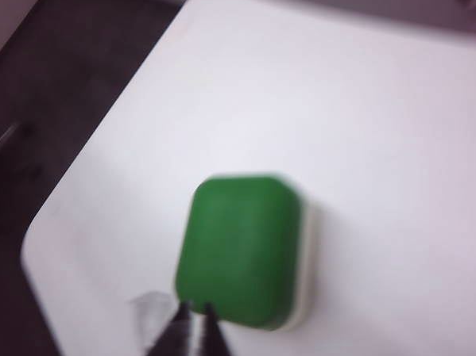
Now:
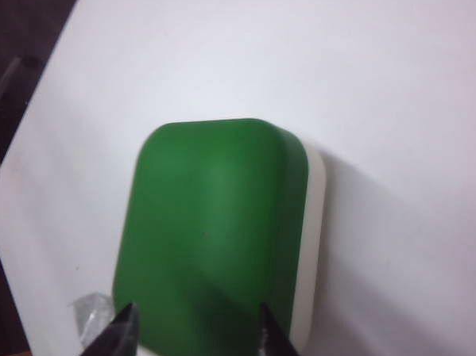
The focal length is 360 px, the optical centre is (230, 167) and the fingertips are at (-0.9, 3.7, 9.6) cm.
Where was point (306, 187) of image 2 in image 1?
[305, 220]
